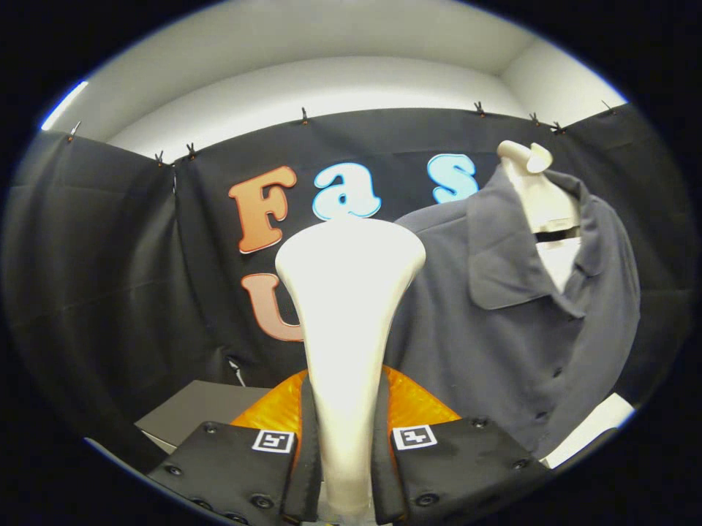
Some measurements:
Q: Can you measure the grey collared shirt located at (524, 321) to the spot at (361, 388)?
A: 209 mm
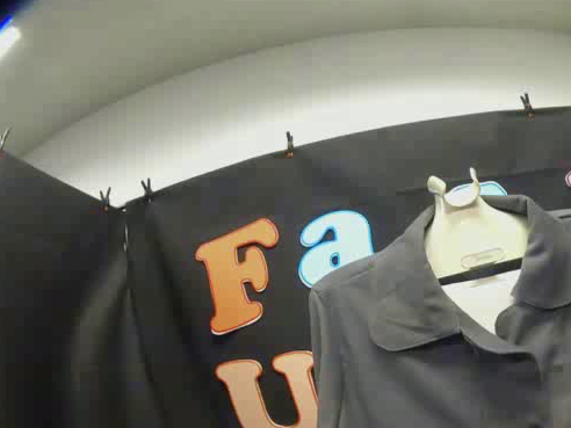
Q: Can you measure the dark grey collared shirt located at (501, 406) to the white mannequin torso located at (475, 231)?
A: 234 mm
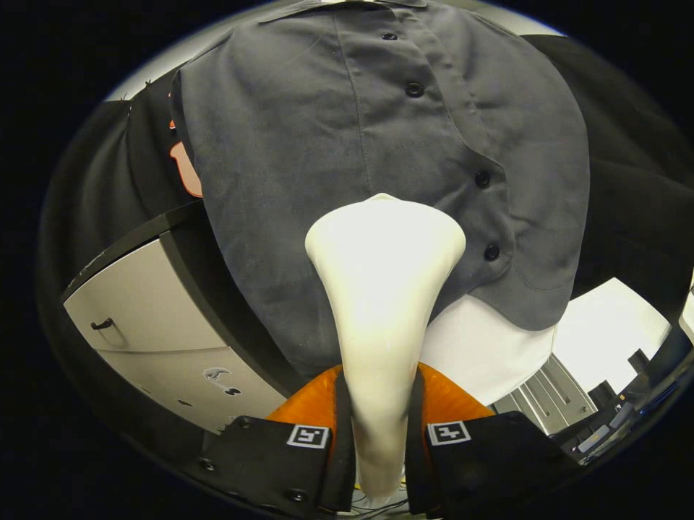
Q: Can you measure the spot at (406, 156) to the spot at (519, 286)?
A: 185 mm
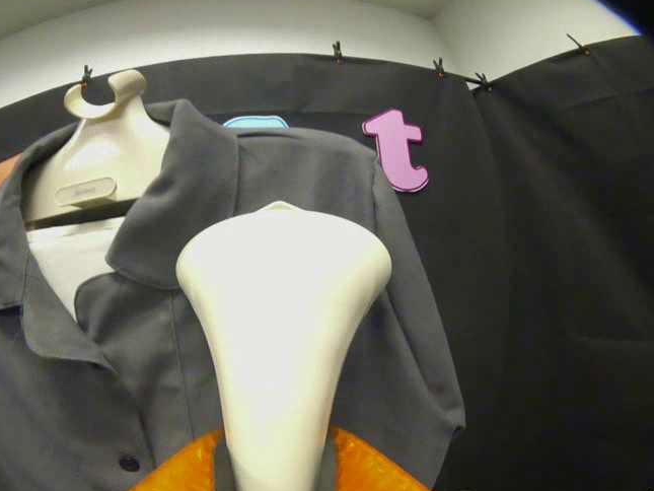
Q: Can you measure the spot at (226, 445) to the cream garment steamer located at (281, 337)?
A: 52 mm
